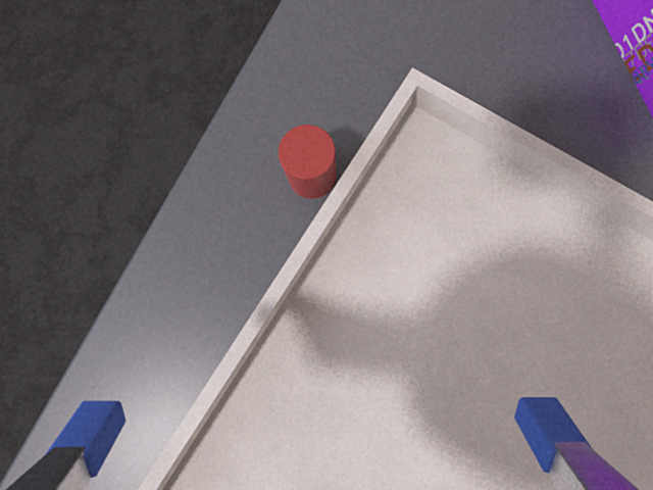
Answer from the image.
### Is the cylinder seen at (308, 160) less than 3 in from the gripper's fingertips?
No

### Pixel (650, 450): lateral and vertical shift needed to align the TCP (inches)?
Needs 5.1 in to the right and 2.5 in down to point at pixel (650, 450).

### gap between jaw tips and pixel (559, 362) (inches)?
roughly 4.7 in

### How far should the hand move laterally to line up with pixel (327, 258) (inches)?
0.1 in to the right or so.

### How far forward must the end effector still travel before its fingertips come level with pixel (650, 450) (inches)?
Roughly 1.5 in ahead of the tips.

